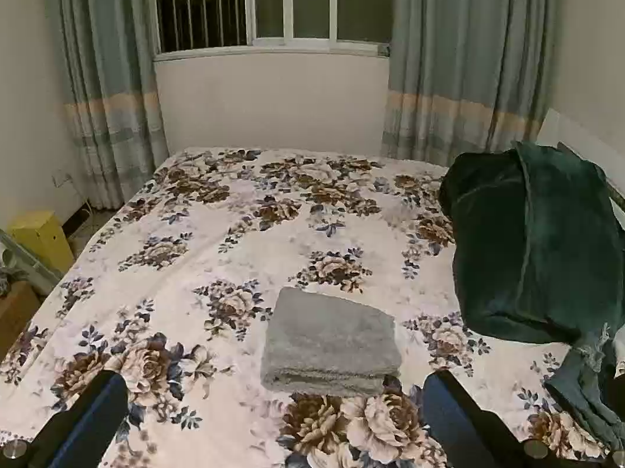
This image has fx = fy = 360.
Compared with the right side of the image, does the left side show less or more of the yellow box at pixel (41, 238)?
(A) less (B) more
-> B
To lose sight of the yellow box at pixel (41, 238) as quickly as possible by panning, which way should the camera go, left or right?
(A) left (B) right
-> B
